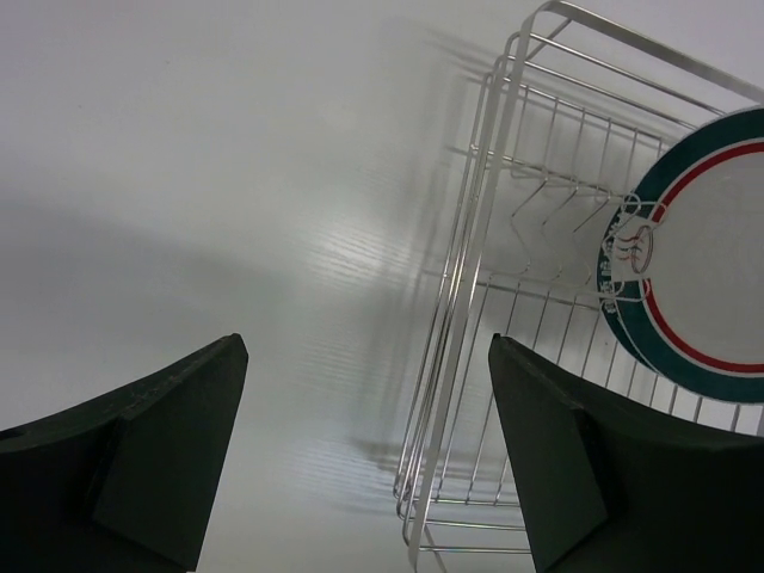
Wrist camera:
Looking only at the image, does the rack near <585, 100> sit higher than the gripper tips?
Yes.
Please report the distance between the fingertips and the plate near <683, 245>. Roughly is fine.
0.32 metres.
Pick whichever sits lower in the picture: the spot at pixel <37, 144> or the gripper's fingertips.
The gripper's fingertips.
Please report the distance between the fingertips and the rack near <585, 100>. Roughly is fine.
0.39 metres.
